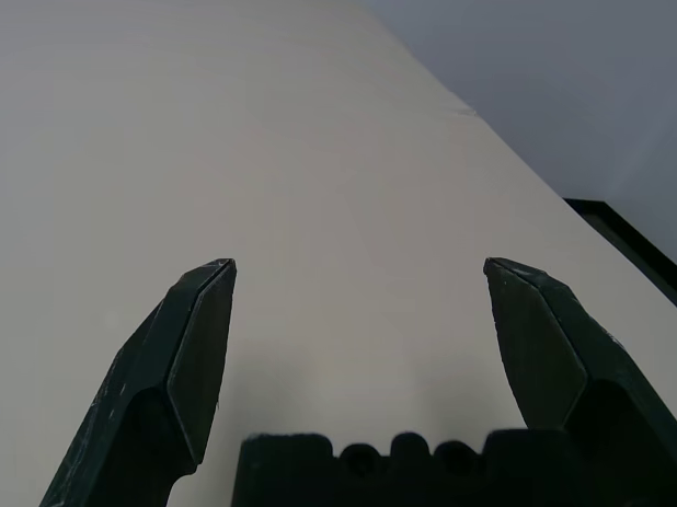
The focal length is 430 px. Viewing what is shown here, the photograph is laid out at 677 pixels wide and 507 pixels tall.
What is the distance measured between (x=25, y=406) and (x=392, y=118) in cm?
34.1

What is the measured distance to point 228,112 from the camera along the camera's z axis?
337 millimetres

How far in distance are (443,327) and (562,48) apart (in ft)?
3.254

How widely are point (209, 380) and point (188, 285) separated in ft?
0.073

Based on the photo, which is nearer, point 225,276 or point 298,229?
point 225,276

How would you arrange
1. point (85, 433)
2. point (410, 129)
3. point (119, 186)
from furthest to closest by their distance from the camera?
point (410, 129), point (119, 186), point (85, 433)

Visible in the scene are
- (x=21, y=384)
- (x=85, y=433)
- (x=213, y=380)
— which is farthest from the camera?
(x=21, y=384)

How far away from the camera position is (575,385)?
0.079 metres

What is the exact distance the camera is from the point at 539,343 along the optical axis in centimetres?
9.4

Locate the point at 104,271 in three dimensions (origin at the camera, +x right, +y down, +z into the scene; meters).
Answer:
(-0.105, 0.008, 0.190)

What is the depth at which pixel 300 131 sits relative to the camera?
0.334m

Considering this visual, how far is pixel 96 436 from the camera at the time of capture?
0.066 metres

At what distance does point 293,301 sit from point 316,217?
0.229 ft

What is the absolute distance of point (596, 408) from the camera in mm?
78

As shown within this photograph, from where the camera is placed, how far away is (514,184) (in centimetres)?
33.7

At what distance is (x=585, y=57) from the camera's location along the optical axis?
0.975 metres

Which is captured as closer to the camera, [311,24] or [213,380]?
[213,380]

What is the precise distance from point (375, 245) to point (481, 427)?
0.358ft

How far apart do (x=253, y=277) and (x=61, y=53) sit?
0.315 m

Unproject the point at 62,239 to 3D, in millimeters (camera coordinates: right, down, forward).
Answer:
(-130, -7, 200)

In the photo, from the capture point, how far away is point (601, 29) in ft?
3.050

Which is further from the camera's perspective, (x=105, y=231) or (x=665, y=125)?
(x=665, y=125)

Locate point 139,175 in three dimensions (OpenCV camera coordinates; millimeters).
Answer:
(-117, -46, 250)
